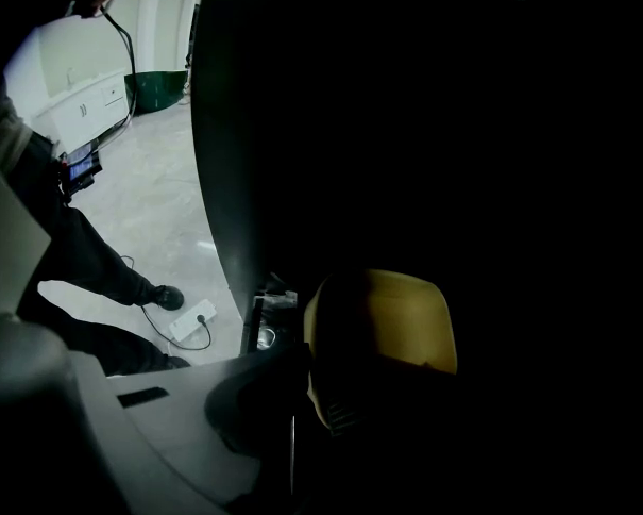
Please compare the surface at (198,185) and the surface at (196,332) and say which is nearer to the camera.
=> the surface at (196,332)
How far is the surface at (198,289) from where the picture was taken in millimetres? Roughly is fine.
=> 698 mm
In this picture, how far from the camera is the surface at (234,339) in millimetres? Roughly is fine.
=> 680 mm
